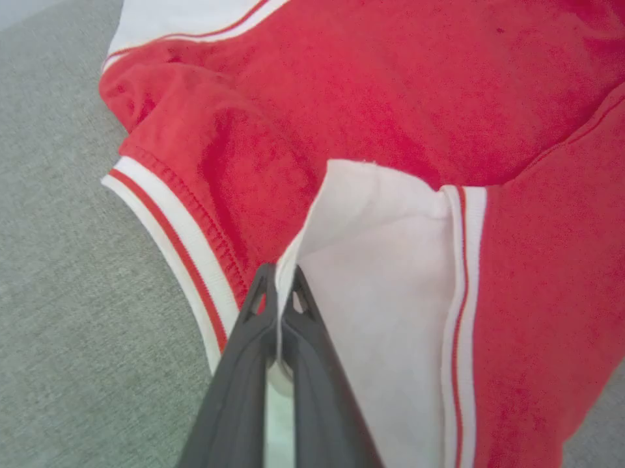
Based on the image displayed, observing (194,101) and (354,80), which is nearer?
(194,101)

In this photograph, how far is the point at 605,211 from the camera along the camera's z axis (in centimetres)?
14.1

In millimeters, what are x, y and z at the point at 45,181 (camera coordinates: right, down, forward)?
(-126, -25, 139)

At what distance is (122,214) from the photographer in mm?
133

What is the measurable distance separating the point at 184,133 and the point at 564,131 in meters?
0.181

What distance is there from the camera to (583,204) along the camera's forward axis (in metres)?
0.141

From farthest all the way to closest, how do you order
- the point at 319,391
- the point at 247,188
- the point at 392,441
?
the point at 247,188 → the point at 392,441 → the point at 319,391

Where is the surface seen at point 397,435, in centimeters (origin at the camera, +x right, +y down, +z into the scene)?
(2.9, 7.0, 11.3)

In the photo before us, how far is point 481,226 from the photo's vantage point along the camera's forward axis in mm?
133

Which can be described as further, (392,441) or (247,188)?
(247,188)

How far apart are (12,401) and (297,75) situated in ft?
0.606

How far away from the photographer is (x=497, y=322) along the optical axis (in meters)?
0.126

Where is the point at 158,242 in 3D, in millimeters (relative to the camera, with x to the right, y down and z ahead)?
(-59, 3, 119)

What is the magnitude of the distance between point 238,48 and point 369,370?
169 millimetres

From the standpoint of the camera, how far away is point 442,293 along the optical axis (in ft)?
0.418

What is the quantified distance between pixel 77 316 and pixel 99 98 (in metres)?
0.116

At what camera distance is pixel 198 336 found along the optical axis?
0.119 metres

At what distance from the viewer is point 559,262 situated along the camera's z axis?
0.134 meters

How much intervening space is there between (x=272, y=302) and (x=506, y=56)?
0.187 m

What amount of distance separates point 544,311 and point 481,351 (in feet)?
0.103

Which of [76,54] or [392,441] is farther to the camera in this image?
[76,54]

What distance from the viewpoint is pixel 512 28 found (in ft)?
0.597

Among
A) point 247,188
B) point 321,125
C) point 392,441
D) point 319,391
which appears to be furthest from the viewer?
point 321,125
